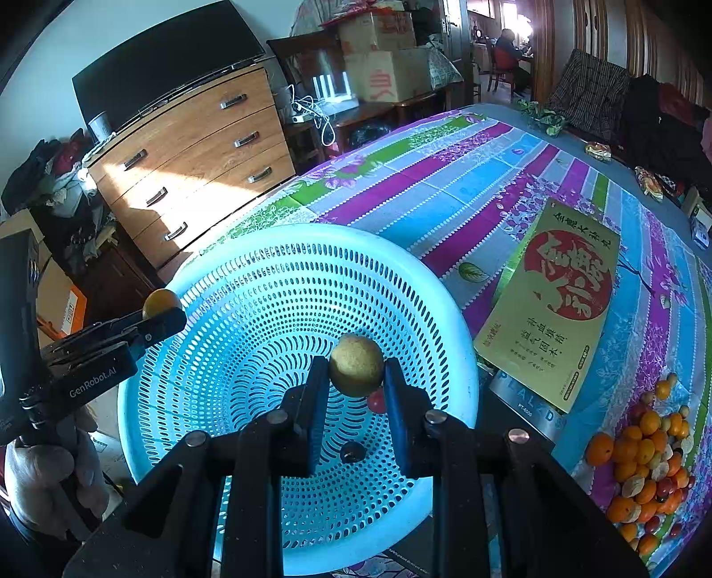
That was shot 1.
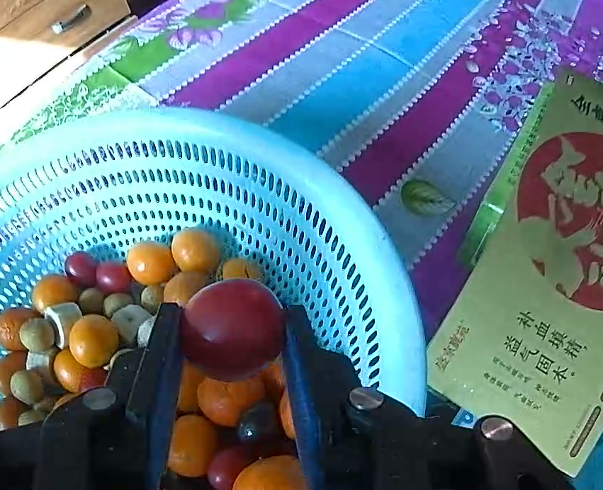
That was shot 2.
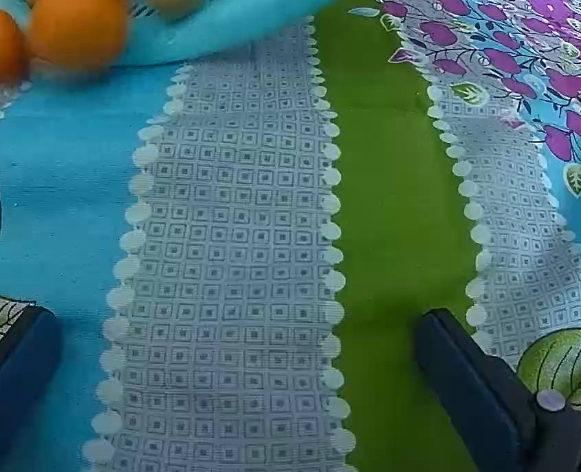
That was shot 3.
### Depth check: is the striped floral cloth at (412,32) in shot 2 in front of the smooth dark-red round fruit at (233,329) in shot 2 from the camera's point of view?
no

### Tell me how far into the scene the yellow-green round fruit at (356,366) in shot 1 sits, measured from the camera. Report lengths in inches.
4.4 inches

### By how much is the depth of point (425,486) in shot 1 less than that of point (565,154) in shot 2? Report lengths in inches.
3.7 inches

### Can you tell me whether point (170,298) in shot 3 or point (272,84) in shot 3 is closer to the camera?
point (170,298) in shot 3

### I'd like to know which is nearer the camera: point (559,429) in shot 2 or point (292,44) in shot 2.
point (559,429) in shot 2

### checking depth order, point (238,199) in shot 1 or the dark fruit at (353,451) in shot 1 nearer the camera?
the dark fruit at (353,451) in shot 1

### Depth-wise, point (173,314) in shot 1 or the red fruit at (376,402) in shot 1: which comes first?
point (173,314) in shot 1

